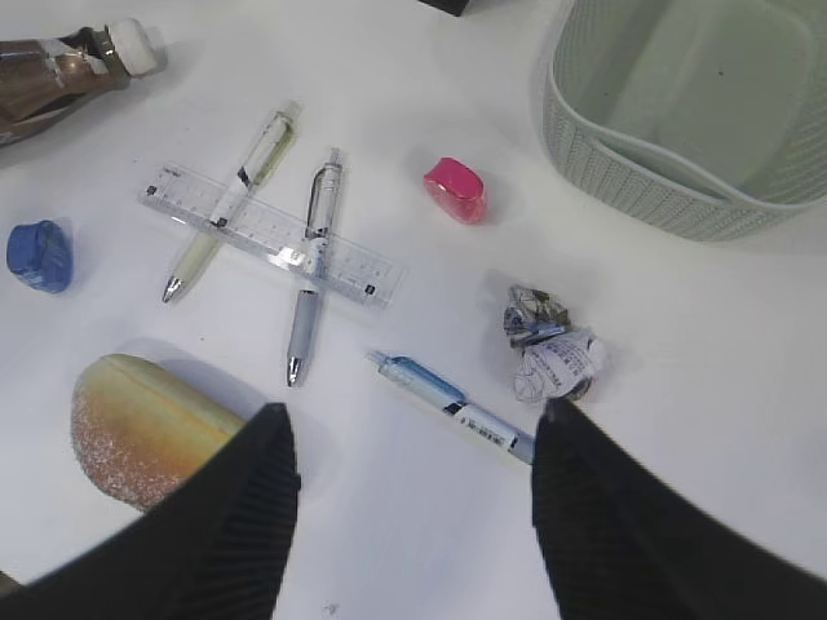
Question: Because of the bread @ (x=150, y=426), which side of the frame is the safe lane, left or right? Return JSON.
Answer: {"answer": "right"}

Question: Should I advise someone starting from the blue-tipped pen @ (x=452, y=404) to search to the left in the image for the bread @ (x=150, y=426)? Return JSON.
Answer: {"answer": "yes"}

